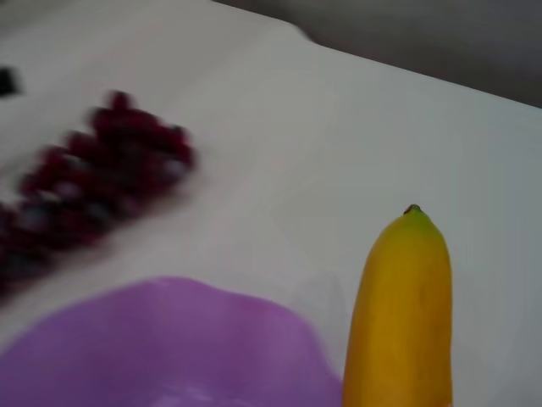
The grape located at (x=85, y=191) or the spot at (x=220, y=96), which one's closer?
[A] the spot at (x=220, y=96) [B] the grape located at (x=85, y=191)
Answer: B
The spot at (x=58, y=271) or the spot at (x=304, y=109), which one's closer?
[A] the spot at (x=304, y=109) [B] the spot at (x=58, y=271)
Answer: B
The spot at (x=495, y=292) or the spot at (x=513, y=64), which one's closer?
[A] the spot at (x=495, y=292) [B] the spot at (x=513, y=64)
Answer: A
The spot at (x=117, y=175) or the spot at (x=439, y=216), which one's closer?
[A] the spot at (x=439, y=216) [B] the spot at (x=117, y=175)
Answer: B
